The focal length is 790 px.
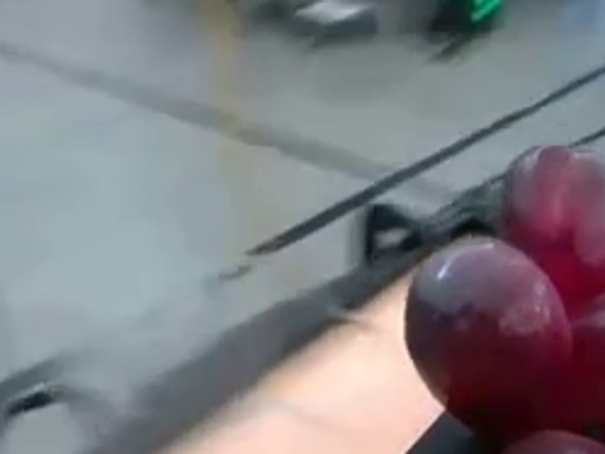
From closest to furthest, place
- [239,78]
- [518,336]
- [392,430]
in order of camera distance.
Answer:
[518,336]
[392,430]
[239,78]

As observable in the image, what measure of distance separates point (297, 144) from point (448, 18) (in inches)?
76.63

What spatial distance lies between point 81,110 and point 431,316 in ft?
12.482

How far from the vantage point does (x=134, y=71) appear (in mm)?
4286

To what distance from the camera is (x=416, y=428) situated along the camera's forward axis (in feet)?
1.688

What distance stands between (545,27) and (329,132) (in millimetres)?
2348

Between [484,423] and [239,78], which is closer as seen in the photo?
[484,423]

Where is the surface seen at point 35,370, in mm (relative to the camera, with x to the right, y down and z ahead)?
(-629, 350, 2033)

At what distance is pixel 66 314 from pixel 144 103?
179.5cm

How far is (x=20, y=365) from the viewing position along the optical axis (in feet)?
6.712

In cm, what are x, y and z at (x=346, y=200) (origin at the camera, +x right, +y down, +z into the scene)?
(17.2, -9.7, 295.3)

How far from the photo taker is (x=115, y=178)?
10.132 feet

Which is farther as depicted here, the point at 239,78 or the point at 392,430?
the point at 239,78

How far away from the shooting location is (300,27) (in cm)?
498.2

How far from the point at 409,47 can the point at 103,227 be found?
272.8cm

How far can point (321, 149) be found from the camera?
339.0cm

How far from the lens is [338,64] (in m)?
4.496

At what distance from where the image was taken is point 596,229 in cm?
9.7

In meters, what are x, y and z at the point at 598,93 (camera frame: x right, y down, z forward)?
(1.590, -0.727, 4.075)

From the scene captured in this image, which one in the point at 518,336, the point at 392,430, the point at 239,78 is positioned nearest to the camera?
the point at 518,336

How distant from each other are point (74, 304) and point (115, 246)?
1.152ft

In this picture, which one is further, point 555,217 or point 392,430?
point 392,430

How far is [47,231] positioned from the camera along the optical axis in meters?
2.693
